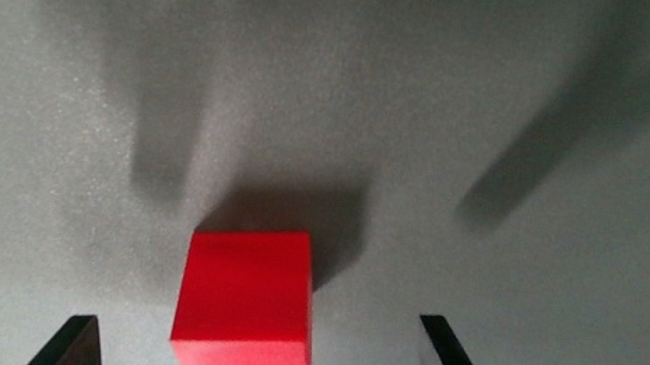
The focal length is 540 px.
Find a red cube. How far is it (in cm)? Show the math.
Location: (241, 334)
Endpoints: (175, 315), (311, 315)
Apparent size = 311 - 175 = 136 px
Real size ≈ 3.6 cm
Distance from the camera = focal length · real size / apparent size = 540 · 3.6 / 136 = 14.3 cm
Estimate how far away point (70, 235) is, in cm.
17.2
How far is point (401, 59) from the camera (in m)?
0.119
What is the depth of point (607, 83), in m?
0.120
